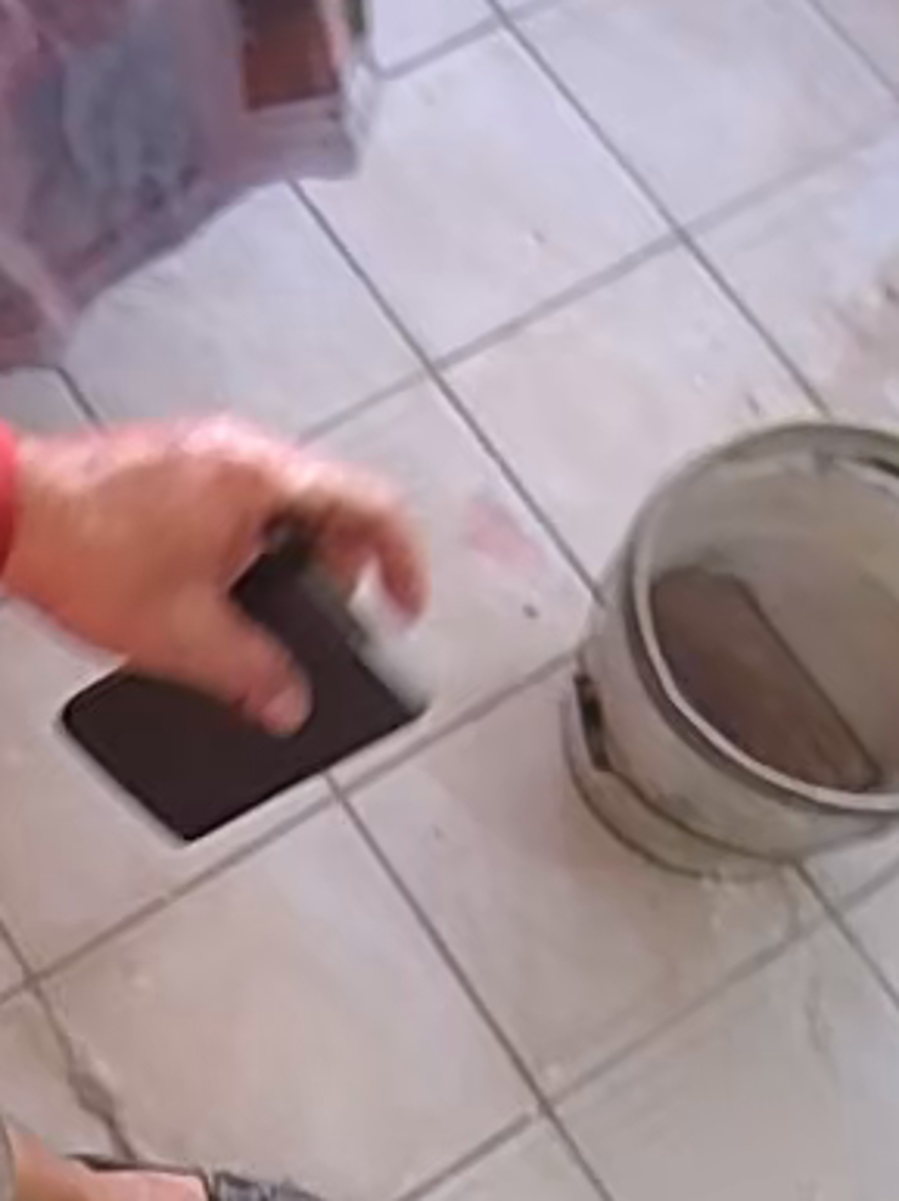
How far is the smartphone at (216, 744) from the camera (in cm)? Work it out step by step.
Edges: (129, 798), (356, 612)
Real span across the view ≈ 10.2 cm
Span in pixels = √((356 - 129)² + (798 - 612)²) = 293 px
Focal length ≈ 1740 px
Depth = focal length × real span / span in pixels = 1740 × 10.2 / 293 = 60.6 cm
